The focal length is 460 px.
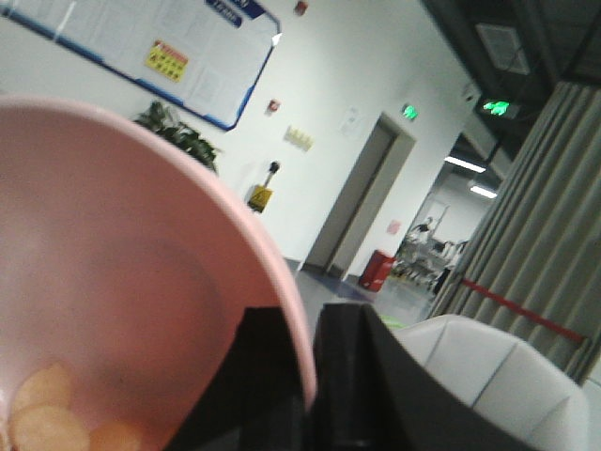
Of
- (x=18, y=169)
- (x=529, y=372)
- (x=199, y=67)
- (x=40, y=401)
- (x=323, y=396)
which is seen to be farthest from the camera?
(x=199, y=67)

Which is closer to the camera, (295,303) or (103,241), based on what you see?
(295,303)

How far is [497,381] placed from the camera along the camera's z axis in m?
1.054

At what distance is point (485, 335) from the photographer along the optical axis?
1.097 meters

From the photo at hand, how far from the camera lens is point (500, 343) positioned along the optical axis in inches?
42.77

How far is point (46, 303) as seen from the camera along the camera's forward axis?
14.9cm

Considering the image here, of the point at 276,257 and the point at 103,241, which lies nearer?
the point at 276,257

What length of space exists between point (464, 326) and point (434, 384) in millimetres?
1129

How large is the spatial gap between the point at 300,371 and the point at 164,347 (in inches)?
3.05

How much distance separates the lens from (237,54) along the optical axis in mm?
3703

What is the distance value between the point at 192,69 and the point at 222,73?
0.258m

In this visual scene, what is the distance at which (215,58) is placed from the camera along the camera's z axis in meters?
3.608

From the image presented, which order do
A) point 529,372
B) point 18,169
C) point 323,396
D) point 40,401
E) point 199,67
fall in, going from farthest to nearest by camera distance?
point 199,67
point 529,372
point 40,401
point 18,169
point 323,396

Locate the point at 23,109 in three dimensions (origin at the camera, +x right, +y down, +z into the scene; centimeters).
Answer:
(-6.2, -2.4, 10.6)

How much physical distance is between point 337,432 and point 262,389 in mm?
15

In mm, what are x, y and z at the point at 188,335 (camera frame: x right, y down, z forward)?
(-35, 39, 149)

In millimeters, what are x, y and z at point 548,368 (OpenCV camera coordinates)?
(553, 339, 1028)

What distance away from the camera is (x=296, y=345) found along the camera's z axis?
92 mm

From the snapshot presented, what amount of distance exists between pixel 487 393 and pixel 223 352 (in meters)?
1.075

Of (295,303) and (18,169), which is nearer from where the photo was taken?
(295,303)

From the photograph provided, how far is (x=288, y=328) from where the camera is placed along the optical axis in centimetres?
9.7

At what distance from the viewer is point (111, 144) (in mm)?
115
